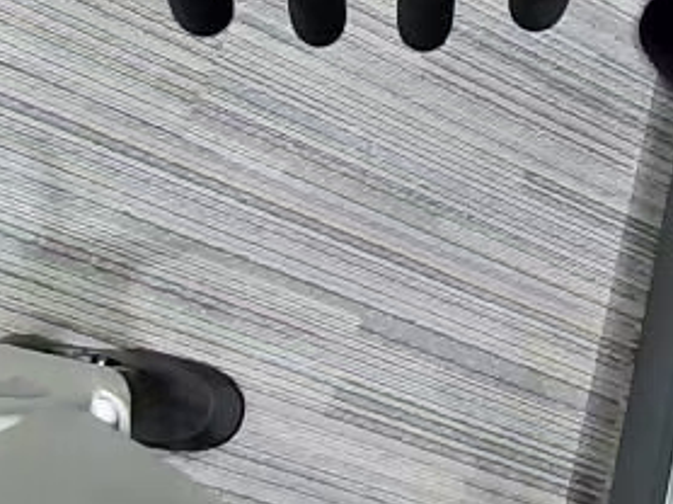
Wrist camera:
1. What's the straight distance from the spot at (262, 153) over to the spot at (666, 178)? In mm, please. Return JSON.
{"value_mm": 404}
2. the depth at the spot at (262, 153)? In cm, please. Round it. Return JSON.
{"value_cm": 62}
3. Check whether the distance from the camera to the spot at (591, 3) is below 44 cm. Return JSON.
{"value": false}
